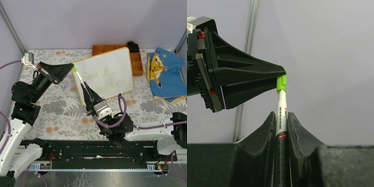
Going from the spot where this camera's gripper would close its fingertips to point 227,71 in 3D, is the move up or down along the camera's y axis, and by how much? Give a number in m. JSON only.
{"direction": "up", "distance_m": 0.043}

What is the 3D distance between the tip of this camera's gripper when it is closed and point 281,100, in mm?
15

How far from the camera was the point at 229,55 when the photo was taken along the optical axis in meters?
0.212

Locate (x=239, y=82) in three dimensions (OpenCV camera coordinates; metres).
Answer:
(-0.046, -0.013, 0.191)

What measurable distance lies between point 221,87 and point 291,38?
64.5 cm

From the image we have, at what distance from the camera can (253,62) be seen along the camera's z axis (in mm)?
205

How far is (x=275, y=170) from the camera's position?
96mm

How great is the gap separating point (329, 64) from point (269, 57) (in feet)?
0.984

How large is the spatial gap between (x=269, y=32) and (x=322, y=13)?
0.267m

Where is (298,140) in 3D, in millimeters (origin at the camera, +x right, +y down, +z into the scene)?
(9, 24, 85)

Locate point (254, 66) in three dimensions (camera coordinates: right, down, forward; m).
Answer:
(-0.031, -0.031, 0.200)

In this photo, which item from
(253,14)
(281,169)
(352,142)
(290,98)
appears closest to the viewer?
(281,169)

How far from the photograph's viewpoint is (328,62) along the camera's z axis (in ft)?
2.320

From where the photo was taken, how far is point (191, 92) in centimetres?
20.2

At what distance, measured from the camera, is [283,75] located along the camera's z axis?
0.675 feet

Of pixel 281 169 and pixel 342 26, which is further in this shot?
pixel 342 26

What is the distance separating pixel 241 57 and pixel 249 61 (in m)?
0.013

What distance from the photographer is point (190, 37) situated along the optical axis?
0.646 ft

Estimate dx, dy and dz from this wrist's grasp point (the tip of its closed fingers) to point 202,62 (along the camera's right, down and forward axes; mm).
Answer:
(-80, -51, 21)

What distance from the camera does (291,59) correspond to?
30.90 inches

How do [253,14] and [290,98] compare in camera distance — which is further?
[253,14]

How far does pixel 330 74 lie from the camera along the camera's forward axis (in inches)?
27.83

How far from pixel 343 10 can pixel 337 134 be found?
0.513 meters

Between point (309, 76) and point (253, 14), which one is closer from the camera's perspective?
point (309, 76)

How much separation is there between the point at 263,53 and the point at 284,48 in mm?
117

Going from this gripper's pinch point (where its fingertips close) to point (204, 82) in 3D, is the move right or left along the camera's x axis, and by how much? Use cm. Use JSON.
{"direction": "left", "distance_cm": 8.3}

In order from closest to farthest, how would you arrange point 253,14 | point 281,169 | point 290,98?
point 281,169
point 290,98
point 253,14
